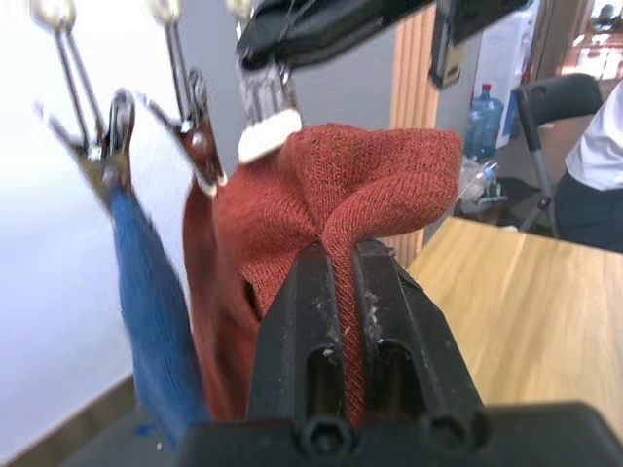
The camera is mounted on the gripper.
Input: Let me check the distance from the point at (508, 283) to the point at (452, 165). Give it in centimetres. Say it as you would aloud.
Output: Thirty-six centimetres
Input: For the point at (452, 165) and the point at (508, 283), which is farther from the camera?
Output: The point at (508, 283)
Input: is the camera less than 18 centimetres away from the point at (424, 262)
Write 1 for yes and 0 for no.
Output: 0
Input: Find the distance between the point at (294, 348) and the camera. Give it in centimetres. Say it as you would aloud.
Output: Six centimetres
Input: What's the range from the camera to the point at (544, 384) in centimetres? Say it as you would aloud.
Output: Twenty-nine centimetres
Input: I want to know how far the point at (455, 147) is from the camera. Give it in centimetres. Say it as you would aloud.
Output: Ten centimetres
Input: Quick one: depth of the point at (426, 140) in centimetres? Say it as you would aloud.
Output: Ten centimetres
